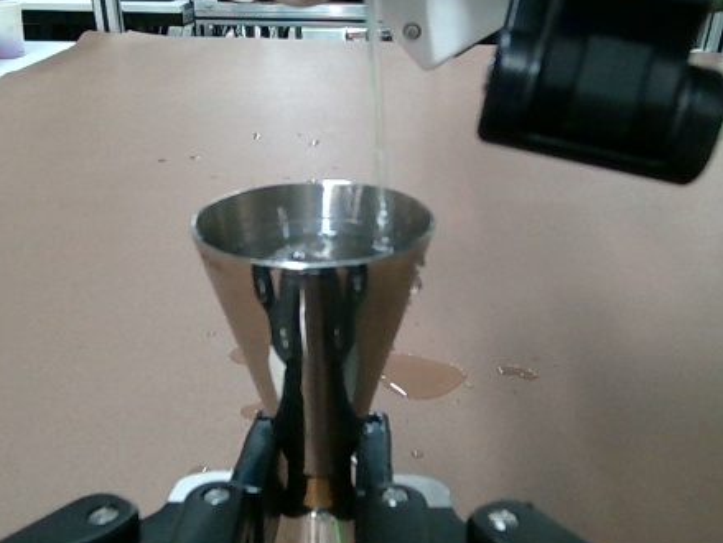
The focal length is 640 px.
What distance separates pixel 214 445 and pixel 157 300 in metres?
0.134

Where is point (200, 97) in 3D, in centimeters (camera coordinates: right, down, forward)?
(-21.1, -22.7, 82.0)

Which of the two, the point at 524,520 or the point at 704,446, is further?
the point at 704,446

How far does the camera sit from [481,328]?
1.250ft

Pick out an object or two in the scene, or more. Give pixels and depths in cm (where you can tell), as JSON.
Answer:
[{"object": "jigger", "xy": [310, 242], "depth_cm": 14.3}, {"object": "thin clear stream", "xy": [373, 78]}]

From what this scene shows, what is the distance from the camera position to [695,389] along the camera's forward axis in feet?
1.101

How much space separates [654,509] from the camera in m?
0.269

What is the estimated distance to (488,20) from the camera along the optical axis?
0.218 metres

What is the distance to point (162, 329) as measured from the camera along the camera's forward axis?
0.372 m

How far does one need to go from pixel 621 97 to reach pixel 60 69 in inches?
39.64

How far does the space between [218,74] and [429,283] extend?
25.54 inches

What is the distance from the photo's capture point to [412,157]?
2.091ft

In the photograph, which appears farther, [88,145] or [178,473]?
[88,145]

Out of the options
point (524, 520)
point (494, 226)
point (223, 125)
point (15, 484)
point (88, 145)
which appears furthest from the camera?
point (223, 125)

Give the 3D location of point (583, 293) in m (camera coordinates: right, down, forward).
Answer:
(0.144, 0.014, 0.415)

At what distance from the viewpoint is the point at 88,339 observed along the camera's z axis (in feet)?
1.185

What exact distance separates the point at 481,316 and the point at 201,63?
0.784m

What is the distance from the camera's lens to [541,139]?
137mm
